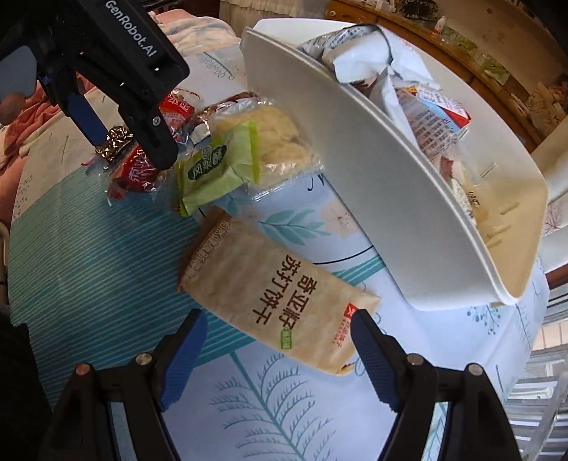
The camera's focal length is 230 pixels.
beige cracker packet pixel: column 278, row 288
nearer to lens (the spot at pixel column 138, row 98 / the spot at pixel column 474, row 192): the spot at pixel column 138, row 98
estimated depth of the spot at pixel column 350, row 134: 0.13 m
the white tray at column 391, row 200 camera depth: 0.12 m
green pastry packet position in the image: column 217, row 166
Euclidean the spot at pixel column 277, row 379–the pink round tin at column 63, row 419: not in frame
